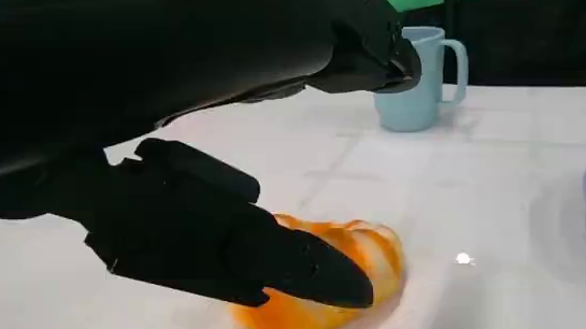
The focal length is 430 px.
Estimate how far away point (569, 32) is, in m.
0.682
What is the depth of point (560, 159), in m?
0.367
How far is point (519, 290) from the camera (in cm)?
24.1
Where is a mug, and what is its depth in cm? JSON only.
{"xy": [412, 111], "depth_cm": 43.5}
